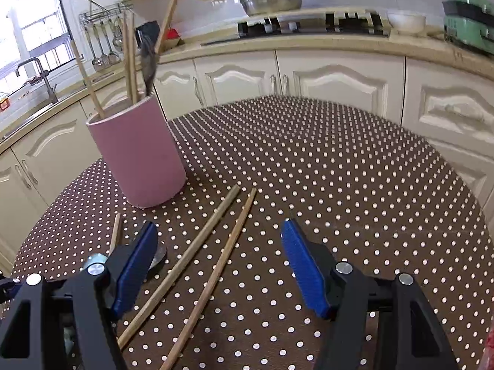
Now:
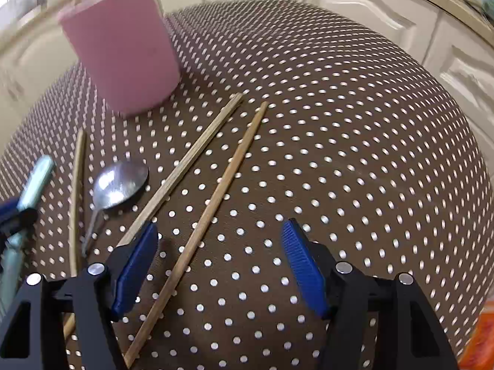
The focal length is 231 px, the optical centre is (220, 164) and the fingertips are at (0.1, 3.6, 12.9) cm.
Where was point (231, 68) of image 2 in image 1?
[226, 165]
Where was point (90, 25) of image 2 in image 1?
[114, 131]
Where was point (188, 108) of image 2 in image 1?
[195, 200]
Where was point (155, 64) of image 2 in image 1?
[166, 165]
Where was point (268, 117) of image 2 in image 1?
[257, 200]
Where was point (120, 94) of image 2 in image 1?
[139, 189]
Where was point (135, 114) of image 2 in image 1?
[152, 207]
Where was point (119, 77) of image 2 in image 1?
[138, 175]
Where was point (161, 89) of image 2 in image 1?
[171, 186]
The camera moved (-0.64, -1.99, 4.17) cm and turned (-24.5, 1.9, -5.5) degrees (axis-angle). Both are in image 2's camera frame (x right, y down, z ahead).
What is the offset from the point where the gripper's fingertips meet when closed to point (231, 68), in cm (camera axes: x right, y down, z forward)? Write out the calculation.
Same point in image 1: (226, 165)
Lens distortion: small
With the camera's turn undone = (226, 165) rotated by (24.5, -1.9, 5.5) degrees = (223, 60)
Shift in x = 223 − 231 = -8 px, too small to triangulate
Depth ≈ 20.2 cm
Right of the camera ≈ 1.0 cm
Down from the camera ≈ -9.0 cm
From the fingertips = (right, down, depth) − fingertips = (1.0, -9.0, 20.2) − (0.1, 3.6, 12.9) = (0.9, -12.6, 7.3) cm
Is that point where the fingertips would close? no
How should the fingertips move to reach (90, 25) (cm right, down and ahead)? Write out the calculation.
Same point in image 1: (114, 131)
Lens distortion: too large to triangulate
Depth ≈ 11.3 cm
Right of the camera ≈ -8.6 cm
Down from the camera ≈ -9.2 cm
From the fingertips = (right, down, depth) − fingertips = (-8.6, -9.2, 11.3) − (0.1, 3.6, 12.9) = (-8.7, -12.8, -1.6) cm
Is that point where the fingertips would close? no
